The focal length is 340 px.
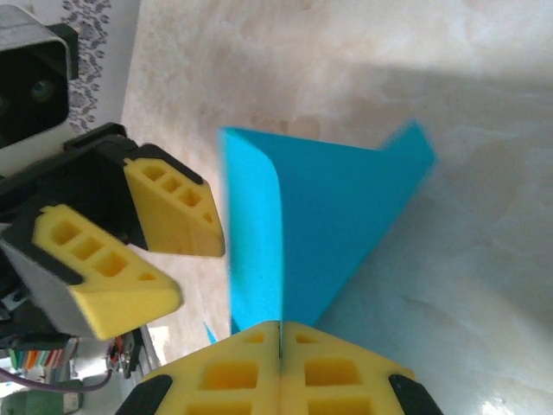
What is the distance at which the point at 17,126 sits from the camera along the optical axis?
141 mm

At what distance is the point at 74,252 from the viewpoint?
0.13 m

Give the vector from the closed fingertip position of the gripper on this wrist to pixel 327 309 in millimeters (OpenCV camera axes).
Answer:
(24, 13, 74)

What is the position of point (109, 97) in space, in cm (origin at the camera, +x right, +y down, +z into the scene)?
(-31.5, -21.4, 63.5)

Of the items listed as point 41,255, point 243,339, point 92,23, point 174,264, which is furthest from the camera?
point 92,23

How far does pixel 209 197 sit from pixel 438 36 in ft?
0.40

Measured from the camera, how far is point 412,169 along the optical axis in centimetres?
12.8

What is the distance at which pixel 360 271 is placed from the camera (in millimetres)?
152

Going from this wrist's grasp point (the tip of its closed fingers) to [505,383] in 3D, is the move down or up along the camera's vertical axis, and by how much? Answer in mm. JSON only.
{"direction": "down", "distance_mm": 18}

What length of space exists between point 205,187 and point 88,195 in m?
0.06

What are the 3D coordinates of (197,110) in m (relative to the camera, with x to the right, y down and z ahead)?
(-0.075, -0.095, 0.321)

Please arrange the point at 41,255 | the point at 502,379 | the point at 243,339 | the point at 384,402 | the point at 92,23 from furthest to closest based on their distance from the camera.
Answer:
the point at 92,23, the point at 41,255, the point at 502,379, the point at 243,339, the point at 384,402

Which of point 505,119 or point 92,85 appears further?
point 92,85

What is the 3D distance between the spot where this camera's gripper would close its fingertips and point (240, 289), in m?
0.06

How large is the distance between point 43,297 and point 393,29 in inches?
7.32

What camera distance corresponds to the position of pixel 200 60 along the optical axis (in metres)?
0.32

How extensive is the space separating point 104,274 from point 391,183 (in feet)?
0.38

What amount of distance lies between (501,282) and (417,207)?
3.9 centimetres

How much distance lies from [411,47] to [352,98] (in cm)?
3.4

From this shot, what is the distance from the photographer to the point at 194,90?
0.33m

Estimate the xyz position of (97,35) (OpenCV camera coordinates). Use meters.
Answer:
(-0.316, -0.310, 0.591)

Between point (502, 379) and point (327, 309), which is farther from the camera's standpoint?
point (327, 309)

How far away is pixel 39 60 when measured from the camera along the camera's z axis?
13.1 centimetres

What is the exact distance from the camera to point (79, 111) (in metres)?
0.62

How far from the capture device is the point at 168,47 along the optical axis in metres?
0.41

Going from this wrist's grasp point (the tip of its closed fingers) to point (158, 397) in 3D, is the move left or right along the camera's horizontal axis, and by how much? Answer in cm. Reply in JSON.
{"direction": "left", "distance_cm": 2.1}

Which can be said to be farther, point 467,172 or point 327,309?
point 327,309
